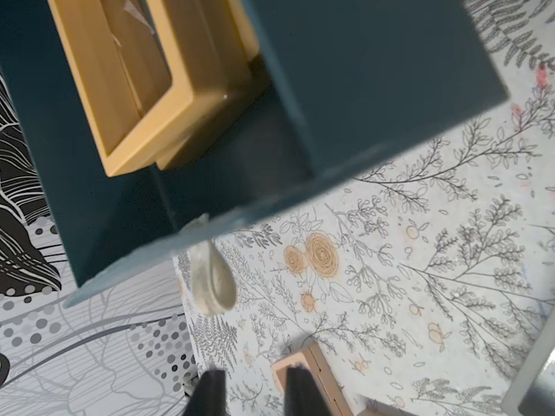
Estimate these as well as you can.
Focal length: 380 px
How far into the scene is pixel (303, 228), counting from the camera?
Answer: 14.3 inches
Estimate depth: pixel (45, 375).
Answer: 23.0 inches
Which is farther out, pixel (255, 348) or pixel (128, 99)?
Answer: Pixel (255, 348)
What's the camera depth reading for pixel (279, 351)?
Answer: 17.5 inches
